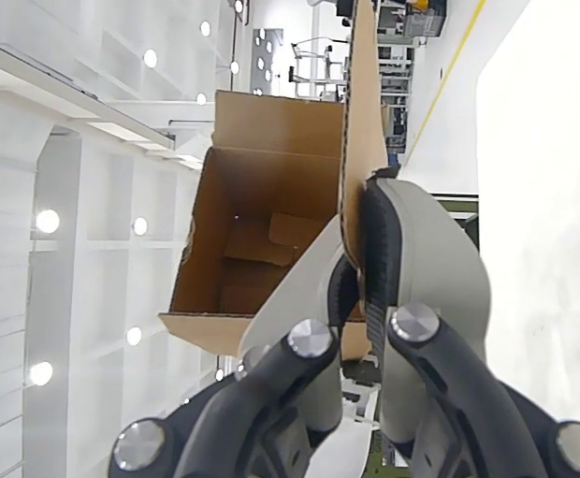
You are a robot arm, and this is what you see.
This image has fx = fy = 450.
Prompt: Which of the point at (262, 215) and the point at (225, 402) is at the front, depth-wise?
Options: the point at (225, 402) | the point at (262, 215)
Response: the point at (225, 402)

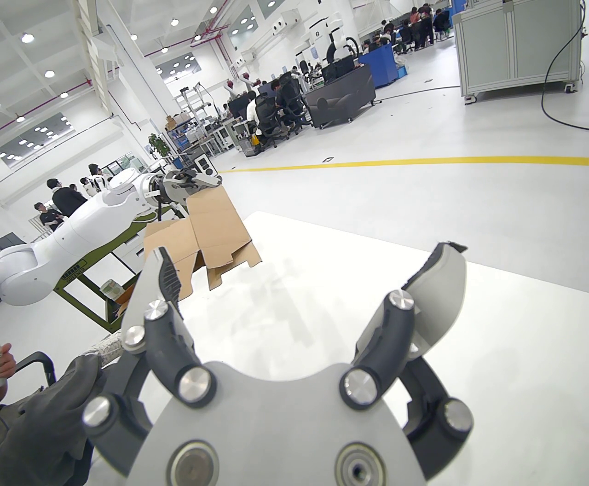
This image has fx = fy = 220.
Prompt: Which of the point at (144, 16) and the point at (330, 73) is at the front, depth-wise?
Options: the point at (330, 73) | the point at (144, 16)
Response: the point at (330, 73)

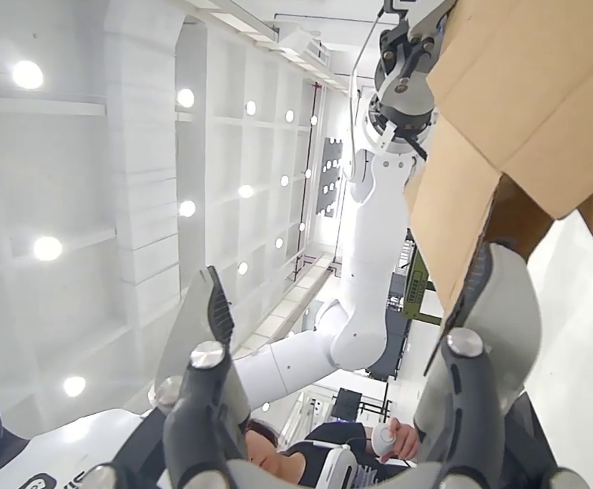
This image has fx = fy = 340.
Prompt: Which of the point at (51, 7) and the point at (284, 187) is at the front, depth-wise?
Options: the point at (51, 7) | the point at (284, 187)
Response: the point at (51, 7)

